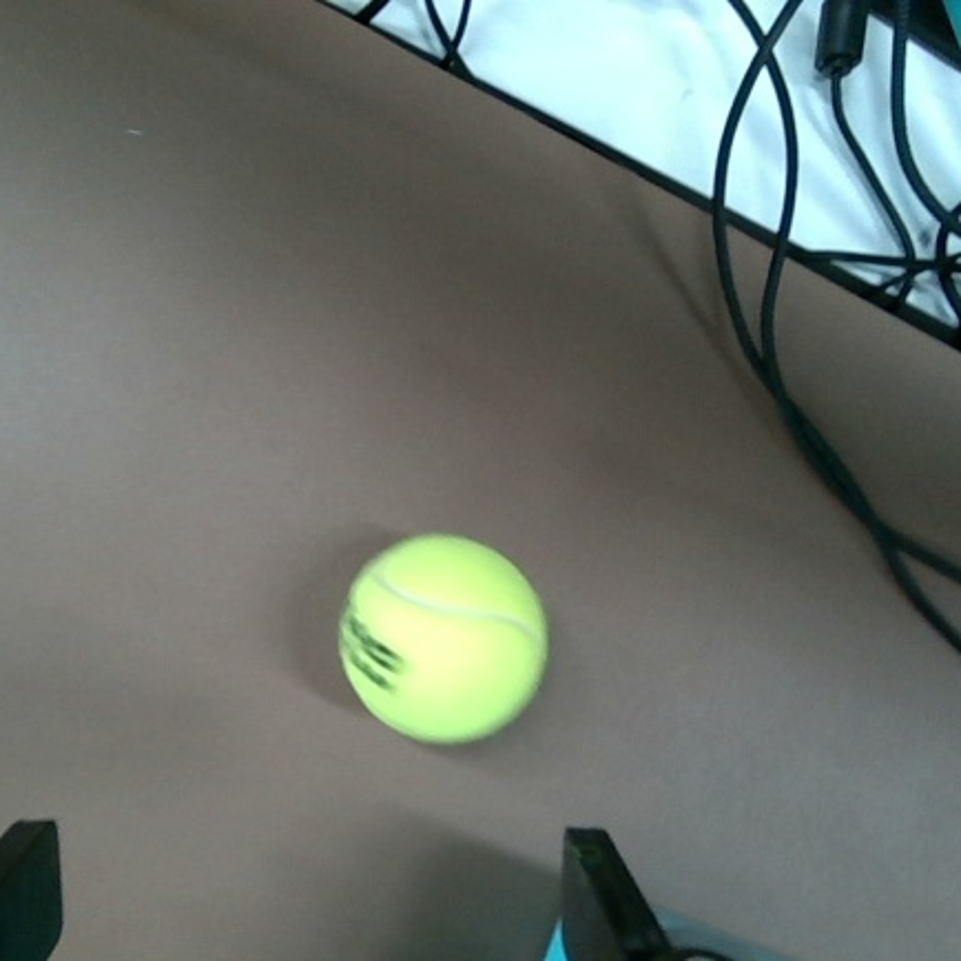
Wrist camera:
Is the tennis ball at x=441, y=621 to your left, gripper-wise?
no
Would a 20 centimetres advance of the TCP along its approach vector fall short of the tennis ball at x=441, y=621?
no
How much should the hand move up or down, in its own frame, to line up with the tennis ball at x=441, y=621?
2.3 centimetres up
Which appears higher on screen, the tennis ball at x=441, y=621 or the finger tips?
the tennis ball at x=441, y=621
